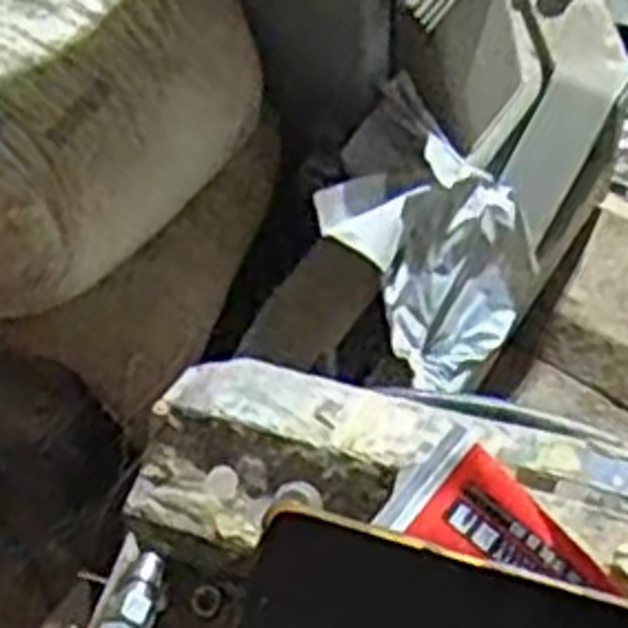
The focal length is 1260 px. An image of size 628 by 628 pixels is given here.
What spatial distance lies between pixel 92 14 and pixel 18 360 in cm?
35.0

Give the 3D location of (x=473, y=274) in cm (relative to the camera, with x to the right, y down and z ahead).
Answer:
(17.7, -4.4, 140.6)

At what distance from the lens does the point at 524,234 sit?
144.3 cm

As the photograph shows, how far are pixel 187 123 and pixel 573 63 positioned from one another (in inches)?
21.18

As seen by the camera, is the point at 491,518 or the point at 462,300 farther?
the point at 462,300

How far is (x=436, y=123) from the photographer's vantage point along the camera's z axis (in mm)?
1385

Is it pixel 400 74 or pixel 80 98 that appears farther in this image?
pixel 400 74

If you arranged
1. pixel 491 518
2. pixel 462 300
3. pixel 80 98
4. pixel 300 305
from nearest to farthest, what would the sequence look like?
1. pixel 491 518
2. pixel 80 98
3. pixel 300 305
4. pixel 462 300

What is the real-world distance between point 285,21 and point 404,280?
29.2 cm

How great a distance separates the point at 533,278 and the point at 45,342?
1.813 feet

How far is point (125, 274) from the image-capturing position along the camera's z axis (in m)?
1.305

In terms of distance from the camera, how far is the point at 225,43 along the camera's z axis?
1.305 metres

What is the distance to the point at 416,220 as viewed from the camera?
133.4cm

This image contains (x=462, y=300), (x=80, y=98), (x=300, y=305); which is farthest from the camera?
(x=462, y=300)

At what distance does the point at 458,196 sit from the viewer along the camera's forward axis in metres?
1.363

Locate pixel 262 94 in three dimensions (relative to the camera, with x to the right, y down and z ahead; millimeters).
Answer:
(-53, -229, 1353)

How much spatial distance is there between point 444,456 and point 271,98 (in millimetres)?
944

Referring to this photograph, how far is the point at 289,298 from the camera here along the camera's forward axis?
4.151ft

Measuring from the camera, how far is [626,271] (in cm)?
155.1

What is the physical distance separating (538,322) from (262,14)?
47.6 centimetres

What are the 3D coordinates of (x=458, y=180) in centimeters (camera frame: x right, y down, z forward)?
(15.4, -14.1, 136.3)

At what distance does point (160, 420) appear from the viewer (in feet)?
1.653

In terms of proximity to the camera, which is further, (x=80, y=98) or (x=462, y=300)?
(x=462, y=300)
